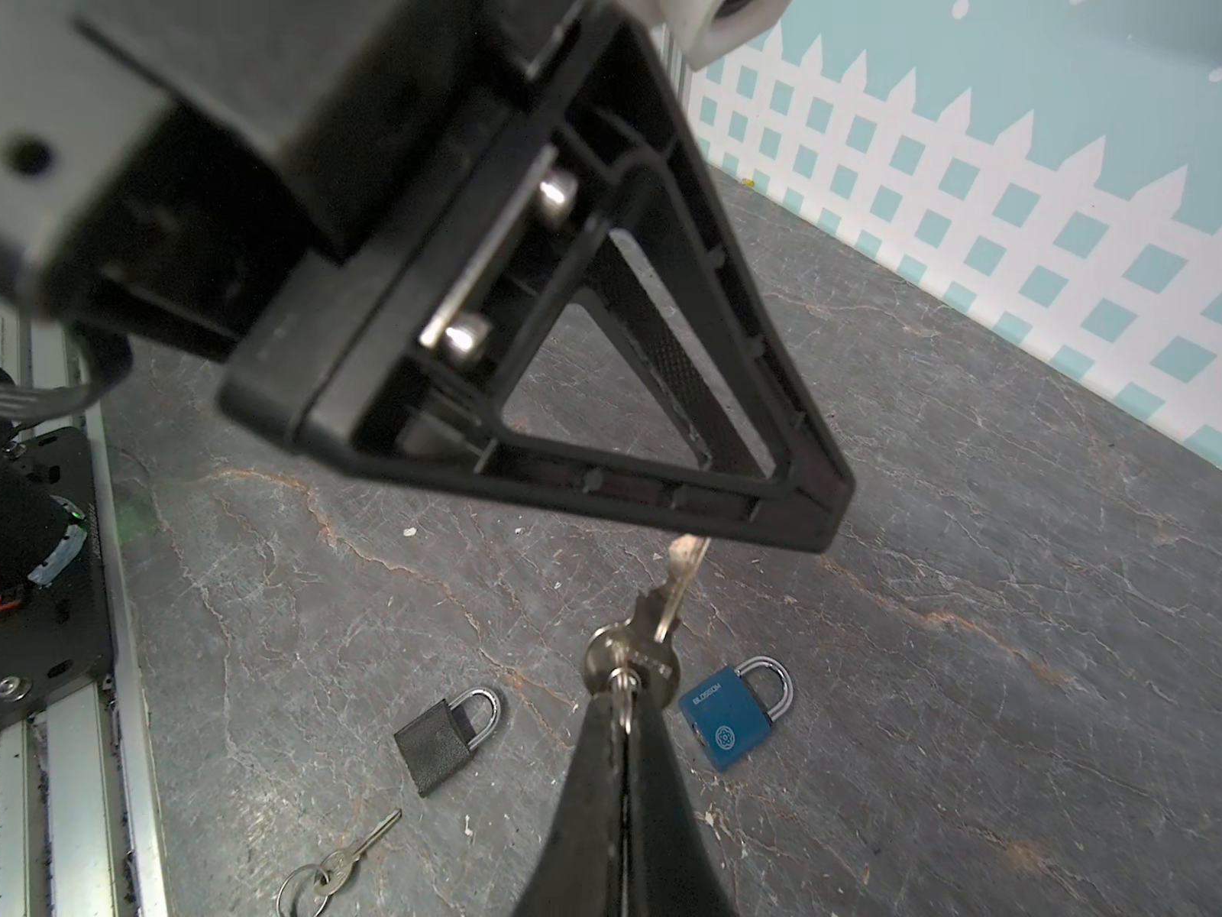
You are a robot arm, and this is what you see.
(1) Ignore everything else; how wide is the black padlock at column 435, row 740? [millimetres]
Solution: 32 mm
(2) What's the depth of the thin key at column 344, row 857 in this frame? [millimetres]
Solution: 239 mm
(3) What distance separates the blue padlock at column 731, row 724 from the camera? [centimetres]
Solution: 27.1 cm
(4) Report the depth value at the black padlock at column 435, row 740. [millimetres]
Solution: 261 mm
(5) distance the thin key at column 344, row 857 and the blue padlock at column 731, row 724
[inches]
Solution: 7.7 in
